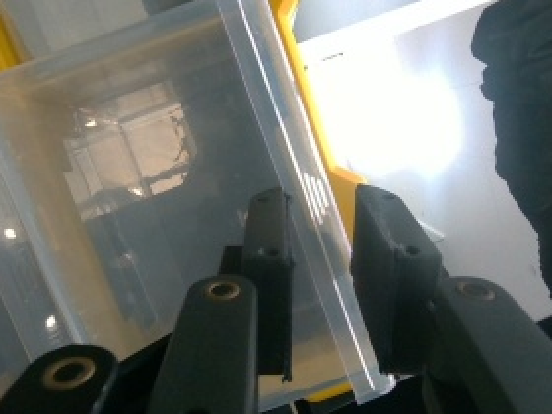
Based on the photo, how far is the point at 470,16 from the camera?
1.985 meters

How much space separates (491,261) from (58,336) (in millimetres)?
2784

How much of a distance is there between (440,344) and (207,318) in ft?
0.125

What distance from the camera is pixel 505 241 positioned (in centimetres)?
245.4

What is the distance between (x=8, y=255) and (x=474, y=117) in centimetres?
233.6

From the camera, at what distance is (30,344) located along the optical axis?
0.133 metres

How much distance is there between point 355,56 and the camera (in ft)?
6.824

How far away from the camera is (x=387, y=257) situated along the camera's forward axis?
77 millimetres

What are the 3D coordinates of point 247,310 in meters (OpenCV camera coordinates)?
(-0.004, 0.016, 0.066)

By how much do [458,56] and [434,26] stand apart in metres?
0.184

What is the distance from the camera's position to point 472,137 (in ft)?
7.135

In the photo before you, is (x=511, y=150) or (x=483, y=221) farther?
(x=483, y=221)

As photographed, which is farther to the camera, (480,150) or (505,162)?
(480,150)

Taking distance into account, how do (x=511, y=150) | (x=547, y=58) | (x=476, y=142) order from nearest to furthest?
1. (x=547, y=58)
2. (x=511, y=150)
3. (x=476, y=142)

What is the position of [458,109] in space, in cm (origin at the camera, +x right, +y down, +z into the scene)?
(92.1, -49.3, 213.4)

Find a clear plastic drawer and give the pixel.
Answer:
[162,164]

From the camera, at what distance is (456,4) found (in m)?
1.870

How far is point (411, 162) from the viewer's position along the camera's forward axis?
219.9cm
